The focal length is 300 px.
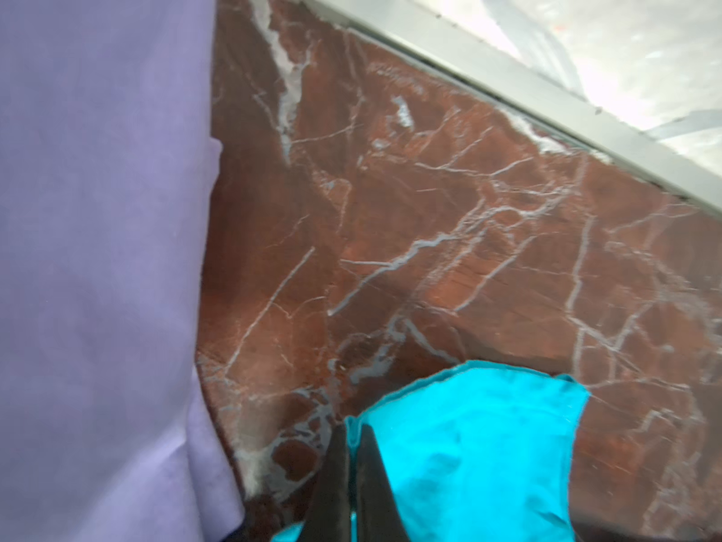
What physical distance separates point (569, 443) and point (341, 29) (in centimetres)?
23.4

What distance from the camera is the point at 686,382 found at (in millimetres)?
209

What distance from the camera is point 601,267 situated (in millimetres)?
181

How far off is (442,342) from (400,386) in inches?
1.15

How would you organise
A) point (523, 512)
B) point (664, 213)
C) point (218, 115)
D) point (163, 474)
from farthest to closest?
point (664, 213)
point (523, 512)
point (218, 115)
point (163, 474)

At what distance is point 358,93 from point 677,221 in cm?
21.7

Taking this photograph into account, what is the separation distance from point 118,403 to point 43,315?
0.03 m

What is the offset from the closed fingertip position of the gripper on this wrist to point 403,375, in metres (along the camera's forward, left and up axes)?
(0.053, -0.023, 0.004)

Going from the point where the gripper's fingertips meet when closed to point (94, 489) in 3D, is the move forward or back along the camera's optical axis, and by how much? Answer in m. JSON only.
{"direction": "back", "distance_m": 0.020}

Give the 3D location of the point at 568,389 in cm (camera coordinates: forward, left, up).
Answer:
(17.5, -11.8, -6.3)

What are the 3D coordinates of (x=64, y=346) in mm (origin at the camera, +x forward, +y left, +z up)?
(63, 63, -15)

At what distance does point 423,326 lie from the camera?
149 millimetres

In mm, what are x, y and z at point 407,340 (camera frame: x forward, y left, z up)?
(147, -22, -31)

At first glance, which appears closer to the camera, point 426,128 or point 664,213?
point 426,128

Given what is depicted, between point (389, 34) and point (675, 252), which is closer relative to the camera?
point (389, 34)

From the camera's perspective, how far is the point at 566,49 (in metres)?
0.17

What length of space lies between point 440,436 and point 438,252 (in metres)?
0.09

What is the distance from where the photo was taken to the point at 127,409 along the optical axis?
0.251 ft

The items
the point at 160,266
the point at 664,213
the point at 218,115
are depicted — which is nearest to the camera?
the point at 160,266

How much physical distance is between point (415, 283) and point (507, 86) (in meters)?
0.12

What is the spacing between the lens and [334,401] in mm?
137

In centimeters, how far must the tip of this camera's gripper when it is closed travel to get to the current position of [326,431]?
4.8

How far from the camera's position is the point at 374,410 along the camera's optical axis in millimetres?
141

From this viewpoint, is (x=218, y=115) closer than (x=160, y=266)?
No

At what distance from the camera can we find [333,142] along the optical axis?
13.1 cm

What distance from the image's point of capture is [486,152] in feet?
0.50

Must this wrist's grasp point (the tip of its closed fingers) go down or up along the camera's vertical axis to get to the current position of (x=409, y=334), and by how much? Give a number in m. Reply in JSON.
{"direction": "up", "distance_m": 0.022}
